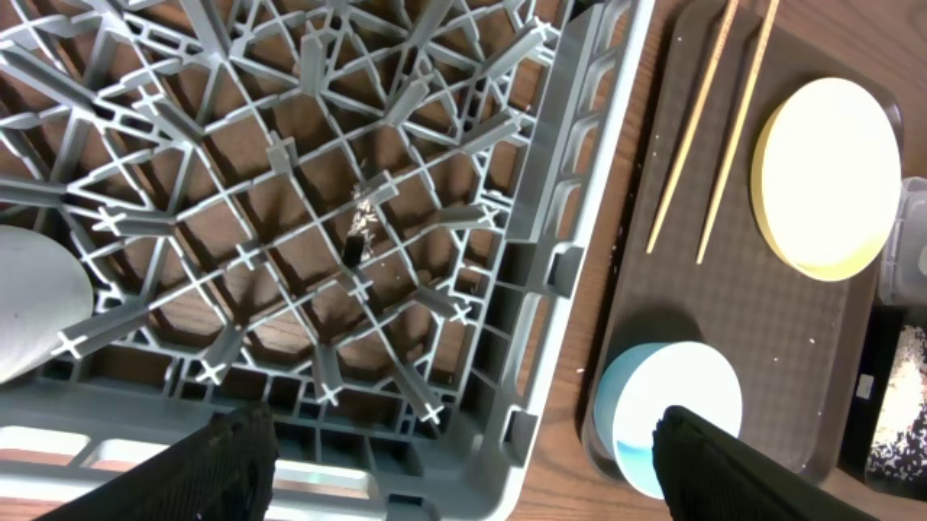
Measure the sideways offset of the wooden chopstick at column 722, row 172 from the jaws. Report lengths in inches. 9 in right
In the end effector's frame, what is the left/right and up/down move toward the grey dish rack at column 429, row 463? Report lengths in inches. 1 in left; 7 in down
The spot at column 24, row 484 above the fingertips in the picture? no
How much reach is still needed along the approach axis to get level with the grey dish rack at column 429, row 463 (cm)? about 14 cm
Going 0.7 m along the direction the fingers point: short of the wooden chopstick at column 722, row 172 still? no
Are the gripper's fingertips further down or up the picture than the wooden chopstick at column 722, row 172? down
